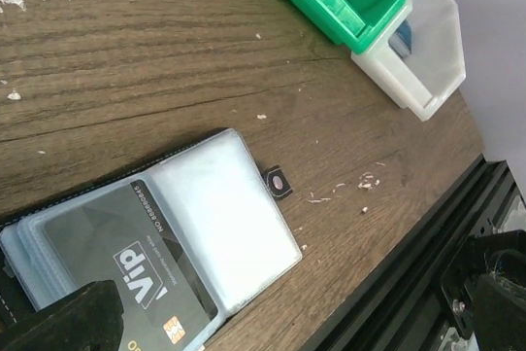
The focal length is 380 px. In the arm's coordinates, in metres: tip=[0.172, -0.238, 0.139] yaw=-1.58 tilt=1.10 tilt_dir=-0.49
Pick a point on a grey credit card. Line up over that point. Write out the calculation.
Grey credit card: at (117, 237)
Where the gripper would land: (113, 328)
Gap right in the picture ≈ -0.011 m
Gap up in the picture ≈ 0.039 m
Picture right, in the arm's axes = (cos(yaw), sin(yaw)) = (cos(-1.58), sin(-1.58)) = (-0.009, -1.000)
Picture up, in the arm's axes = (-sin(yaw), cos(yaw)) = (1.000, -0.009)
Move = gap right × picture right + gap up × picture up = -0.011 × (-0.009, -1.000) + 0.039 × (1.000, -0.009) = (0.039, 0.011) m
New position = tip + move = (0.172, -0.238) + (0.039, 0.011) = (0.211, -0.227) m
Length of the move = √(0.039² + 0.011²) = 0.041 m
Lined up before the move (within 0.02 m)? 0.041 ≥ 0.02, so no
